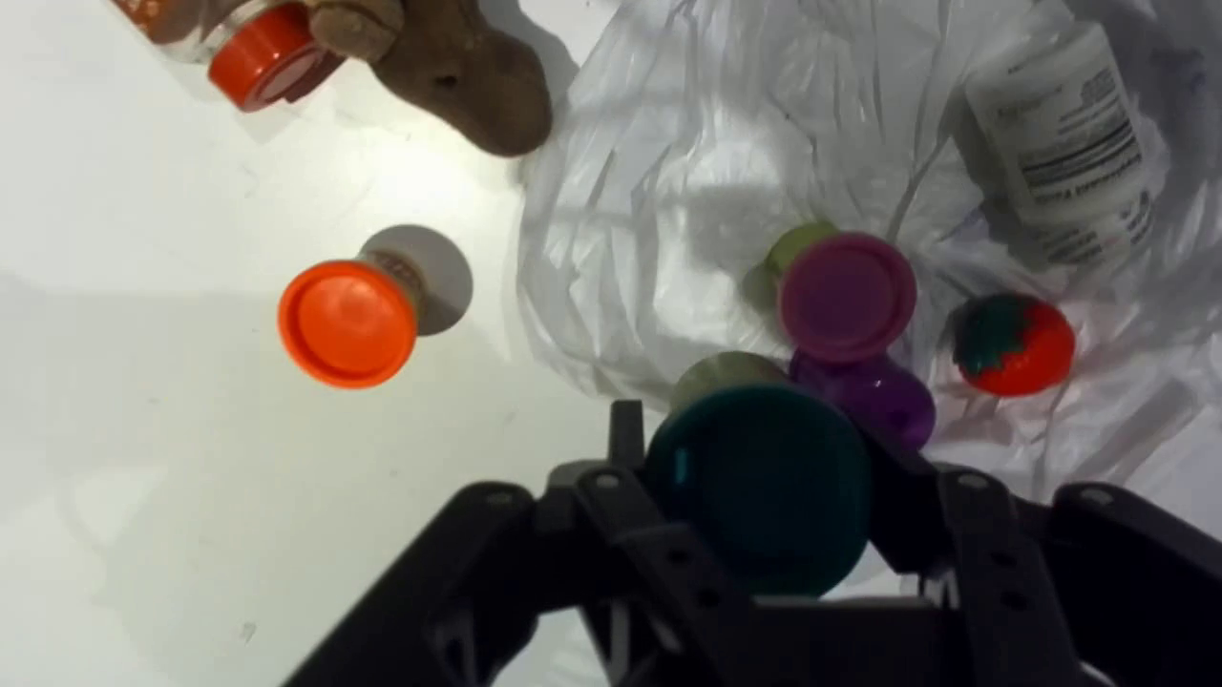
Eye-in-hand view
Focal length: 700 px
[request] How must the white supplement bottle at pixel [1050, 103] translate in the camera frame (left/right, up/down, forward/back) to arrive where the purple-pink lid at pixel [846, 301] is? [centimeters]
[reply] 7 to the left, 7 down and 2 forward
[request] To put the white supplement bottle where the white plastic bag at pixel [761, 115] is, should it go right or left in the photo?
[reply] left
[request] Which vertical direction in the frame gets the white plastic bag at pixel [761, 115] over to the purple-pink lid?
[reply] down
[request] Would a 2.4 cm gap between the fingers be wide enough for the purple-pink lid?
[reply] No
